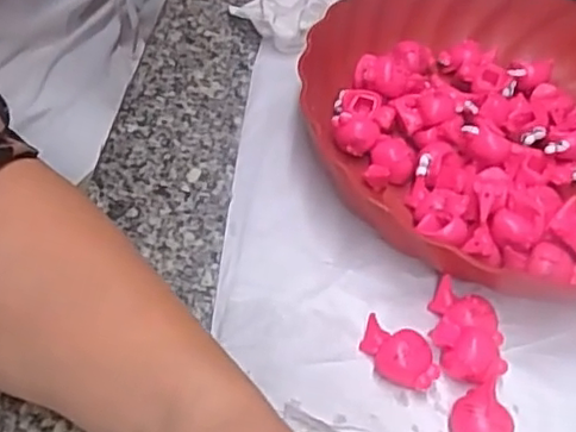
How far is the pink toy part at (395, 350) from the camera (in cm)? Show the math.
Edges: (360, 341), (439, 371)
Real span ≈ 3.8 cm
Span in pixels = √((439 - 360)² + (371 - 341)²) = 85 px
Focal length ≈ 720 px
Depth = focal length · real span / span in pixels = 720 · 3.8 / 85 = 32.2 cm
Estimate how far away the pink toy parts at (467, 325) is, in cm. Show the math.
Edges: (448, 277), (460, 383)
Real span ≈ 5.0 cm
Span in pixels = √((460 - 448)² + (383 - 277)²) = 107 px
Depth = focal length · real span / span in pixels = 720 · 5.0 / 107 = 33.6 cm
